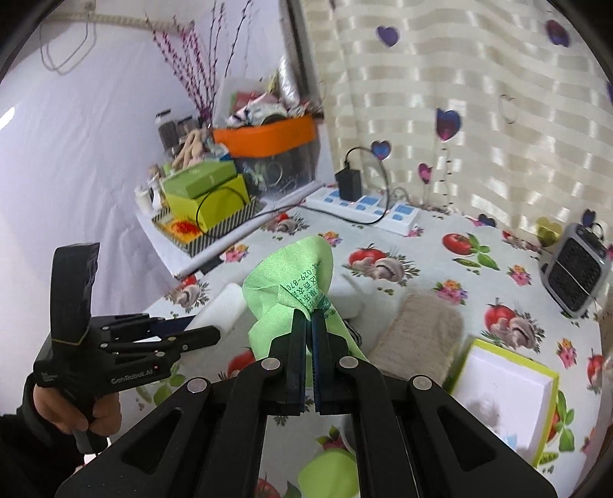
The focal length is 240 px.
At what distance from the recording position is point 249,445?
0.141ft

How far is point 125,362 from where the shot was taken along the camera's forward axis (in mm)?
110

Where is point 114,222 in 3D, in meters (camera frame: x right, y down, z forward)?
(-0.892, -0.161, 0.831)

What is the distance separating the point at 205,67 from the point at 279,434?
3.458 feet

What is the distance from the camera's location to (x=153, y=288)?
107.7 cm

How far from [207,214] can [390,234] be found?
15.92 inches

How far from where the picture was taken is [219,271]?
430mm

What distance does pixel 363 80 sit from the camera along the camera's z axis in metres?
0.385

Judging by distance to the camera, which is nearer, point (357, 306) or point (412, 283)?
point (357, 306)

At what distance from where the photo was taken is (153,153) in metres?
0.829

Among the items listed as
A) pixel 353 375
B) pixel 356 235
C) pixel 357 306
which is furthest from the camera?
pixel 356 235

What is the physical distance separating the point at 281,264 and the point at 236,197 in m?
0.486

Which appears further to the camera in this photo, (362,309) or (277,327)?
(362,309)

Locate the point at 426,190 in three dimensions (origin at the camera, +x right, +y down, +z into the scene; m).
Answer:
(0.278, -0.151, 0.473)

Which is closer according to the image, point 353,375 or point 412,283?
point 353,375

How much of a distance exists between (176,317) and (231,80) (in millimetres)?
591

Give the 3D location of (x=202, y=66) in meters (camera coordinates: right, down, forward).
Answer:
(-0.397, -0.734, 0.620)

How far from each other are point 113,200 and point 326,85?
0.999m

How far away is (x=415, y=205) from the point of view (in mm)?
501

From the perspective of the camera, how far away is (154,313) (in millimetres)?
365

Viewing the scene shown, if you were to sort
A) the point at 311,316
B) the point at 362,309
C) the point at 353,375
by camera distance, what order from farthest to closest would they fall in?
the point at 362,309
the point at 311,316
the point at 353,375

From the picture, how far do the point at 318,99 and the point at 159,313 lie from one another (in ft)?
1.984

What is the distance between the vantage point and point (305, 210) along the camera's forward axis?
555 mm
